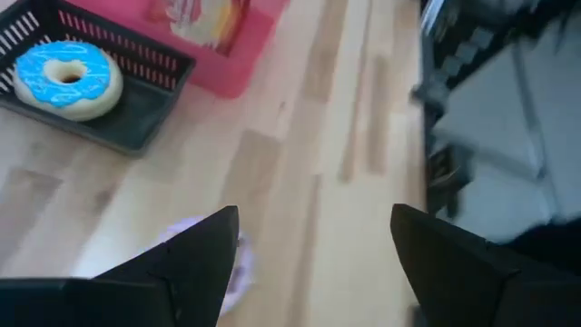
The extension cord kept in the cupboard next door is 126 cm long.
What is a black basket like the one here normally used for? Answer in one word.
Storage
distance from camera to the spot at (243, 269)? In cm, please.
Looks like 24.1 centimeters.
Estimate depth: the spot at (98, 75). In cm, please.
It's roughly 27.0 centimeters from the lens.
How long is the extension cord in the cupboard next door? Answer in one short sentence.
The extension cord is 126 cm long.
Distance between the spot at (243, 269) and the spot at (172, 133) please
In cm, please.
Estimated: 15.8 centimeters.
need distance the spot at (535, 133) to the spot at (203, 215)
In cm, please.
They're about 264.7 centimeters apart.
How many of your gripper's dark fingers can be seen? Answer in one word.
Two
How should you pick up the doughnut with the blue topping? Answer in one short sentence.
Grip it gently by its sides so you don't squash it or smear the topping.
